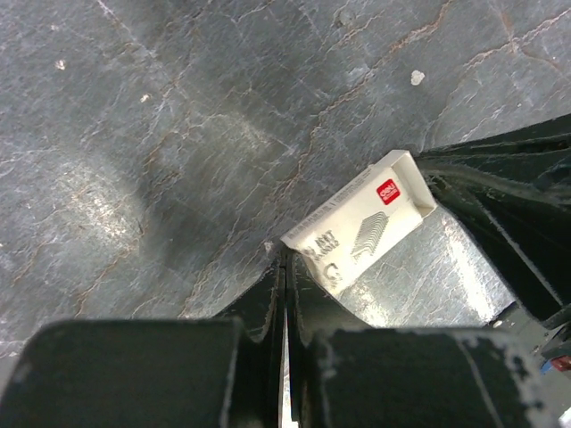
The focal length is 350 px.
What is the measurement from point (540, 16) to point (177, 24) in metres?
0.17

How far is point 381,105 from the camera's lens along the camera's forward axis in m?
0.15

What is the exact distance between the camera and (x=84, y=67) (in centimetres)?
11.3

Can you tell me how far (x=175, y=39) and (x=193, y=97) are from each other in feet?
0.07

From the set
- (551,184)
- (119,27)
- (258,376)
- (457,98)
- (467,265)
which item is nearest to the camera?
(258,376)

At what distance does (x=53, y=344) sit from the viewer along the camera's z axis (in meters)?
0.03

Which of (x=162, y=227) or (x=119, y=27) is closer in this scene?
(x=119, y=27)

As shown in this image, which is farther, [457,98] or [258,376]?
[457,98]

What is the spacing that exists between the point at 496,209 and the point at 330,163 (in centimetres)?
6.5

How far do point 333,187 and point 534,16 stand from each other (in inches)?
5.07

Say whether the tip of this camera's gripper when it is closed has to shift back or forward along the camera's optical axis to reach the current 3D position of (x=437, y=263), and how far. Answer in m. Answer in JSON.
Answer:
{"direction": "forward", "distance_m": 0.034}

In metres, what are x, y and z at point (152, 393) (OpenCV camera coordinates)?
(-0.012, 0.015, 0.030)

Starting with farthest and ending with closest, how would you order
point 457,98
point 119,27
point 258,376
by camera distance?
point 457,98, point 119,27, point 258,376

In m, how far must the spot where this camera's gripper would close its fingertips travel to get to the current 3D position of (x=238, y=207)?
0.03

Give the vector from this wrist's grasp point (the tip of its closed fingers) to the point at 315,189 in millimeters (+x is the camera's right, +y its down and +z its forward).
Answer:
(13, -31, 1)

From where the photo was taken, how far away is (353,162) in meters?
0.15

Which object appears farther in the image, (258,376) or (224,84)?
(224,84)

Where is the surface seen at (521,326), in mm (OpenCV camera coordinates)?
(145, 70, 217)

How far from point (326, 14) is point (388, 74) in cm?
3.6

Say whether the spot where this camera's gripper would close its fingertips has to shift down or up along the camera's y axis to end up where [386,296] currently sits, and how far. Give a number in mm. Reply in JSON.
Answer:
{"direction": "down", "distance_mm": 22}

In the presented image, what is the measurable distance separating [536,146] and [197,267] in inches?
4.91

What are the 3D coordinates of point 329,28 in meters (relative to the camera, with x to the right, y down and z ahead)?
(0.015, -0.073, 0.136)

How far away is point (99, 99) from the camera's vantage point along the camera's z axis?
4.59 inches

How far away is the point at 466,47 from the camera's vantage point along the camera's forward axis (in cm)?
15.7

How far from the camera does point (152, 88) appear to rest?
12.1 centimetres

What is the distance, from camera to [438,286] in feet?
0.61

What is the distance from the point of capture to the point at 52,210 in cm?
12.0
